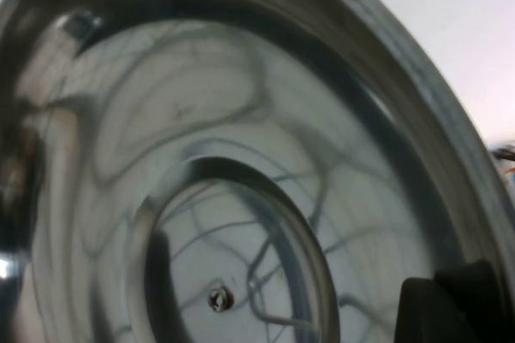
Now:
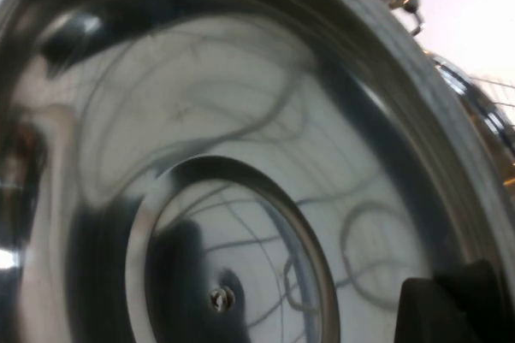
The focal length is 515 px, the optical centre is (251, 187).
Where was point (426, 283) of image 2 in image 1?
on the gripper
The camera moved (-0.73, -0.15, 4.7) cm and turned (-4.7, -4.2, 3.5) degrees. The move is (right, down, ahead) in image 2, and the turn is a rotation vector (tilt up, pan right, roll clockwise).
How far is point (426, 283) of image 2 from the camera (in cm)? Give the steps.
Same point in image 1: it moves with the camera, so can't triangulate
Depth: about 10.8 cm
